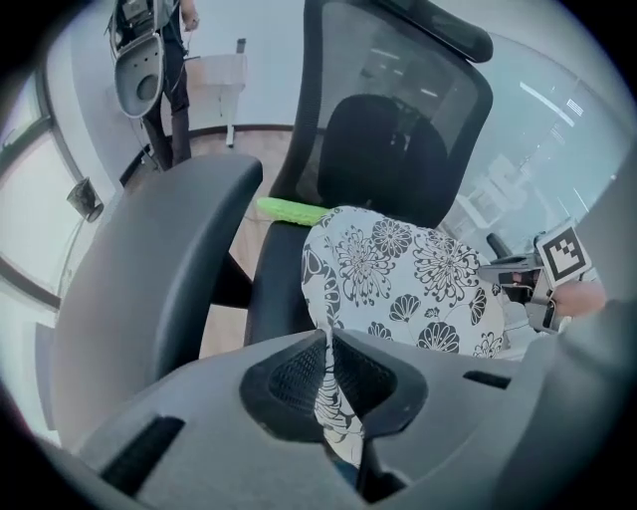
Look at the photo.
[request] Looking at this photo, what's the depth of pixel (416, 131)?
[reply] 232 millimetres
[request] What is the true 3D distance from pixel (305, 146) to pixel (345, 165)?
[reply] 87 millimetres
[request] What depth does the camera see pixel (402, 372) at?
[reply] 50 millimetres
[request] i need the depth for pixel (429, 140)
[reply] 242 millimetres
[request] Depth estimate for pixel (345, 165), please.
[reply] 270 millimetres
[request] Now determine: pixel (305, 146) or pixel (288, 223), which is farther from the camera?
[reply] Pixel (288, 223)
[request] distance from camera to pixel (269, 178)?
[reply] 1016 millimetres
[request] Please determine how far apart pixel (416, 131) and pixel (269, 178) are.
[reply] 1026 millimetres
